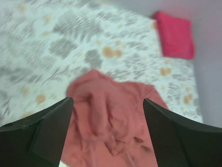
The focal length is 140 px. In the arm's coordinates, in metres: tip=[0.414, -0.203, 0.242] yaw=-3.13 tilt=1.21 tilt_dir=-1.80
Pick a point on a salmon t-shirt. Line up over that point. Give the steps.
Salmon t-shirt: pixel (111, 121)
Where the gripper would land: (59, 111)
Error right in the image: about 0.129 m
Error up in the image: about -0.023 m
Image right, in the arm's axes = (cos(yaw), sin(yaw)) = (cos(-3.13), sin(-3.13)) = (-1.000, -0.012)
Image up, in the arm's axes = (-sin(yaw), cos(yaw)) = (0.012, -1.000)
Move = error right * image right + error up * image up = 0.129 * (-1.000, -0.012) + (-0.023) * (0.012, -1.000) = (-0.129, 0.021) m
New position = tip + move = (0.414, -0.203) + (-0.129, 0.021) = (0.285, -0.182) m
Distance to move = sqrt((-0.129)^2 + 0.021^2) = 0.131 m
Lined up to begin with (within 0.02 m)? 0.131 >= 0.02, so no
